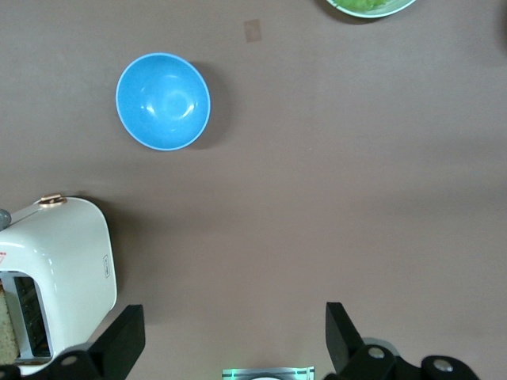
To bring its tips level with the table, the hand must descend 14.7in.
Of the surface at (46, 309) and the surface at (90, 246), the surface at (46, 309) is higher.
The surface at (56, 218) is 3.7in above the table.
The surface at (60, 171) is 0.0in above the table.
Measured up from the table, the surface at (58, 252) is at 5.5in.
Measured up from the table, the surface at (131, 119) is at 1.7in.
